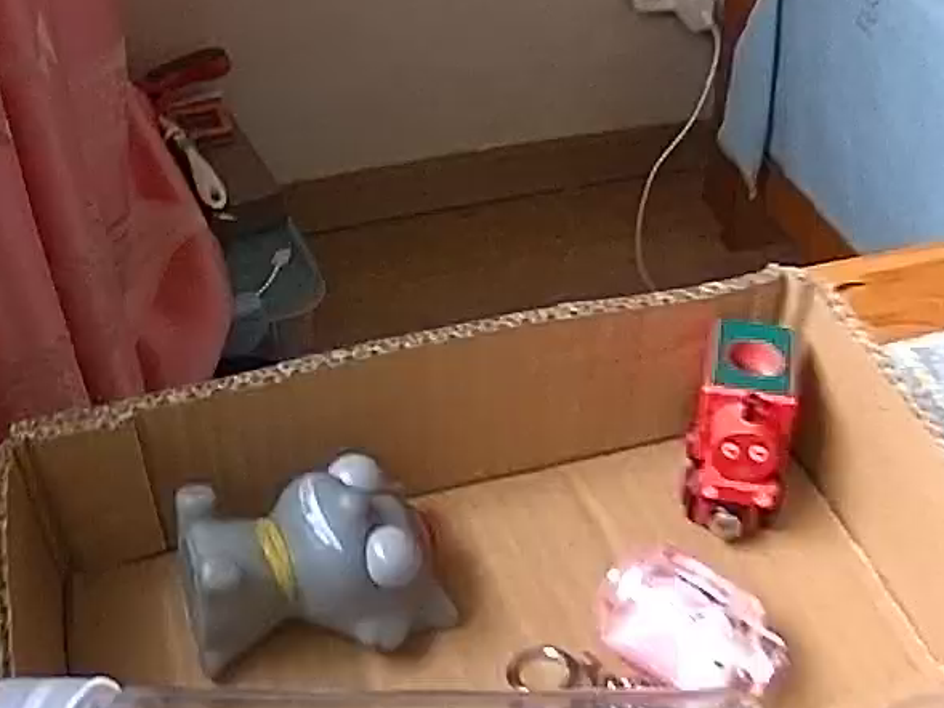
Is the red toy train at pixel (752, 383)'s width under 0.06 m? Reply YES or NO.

YES

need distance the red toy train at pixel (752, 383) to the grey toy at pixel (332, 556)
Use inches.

Straight line: 5.2 in.

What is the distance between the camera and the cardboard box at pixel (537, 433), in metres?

About 0.377 m.

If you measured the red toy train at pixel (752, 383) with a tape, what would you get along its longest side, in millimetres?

66 mm end to end.

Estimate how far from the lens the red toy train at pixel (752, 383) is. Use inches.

Somewhere near 13.4 in.

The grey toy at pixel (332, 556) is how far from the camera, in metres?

Its depth is about 0.318 m.

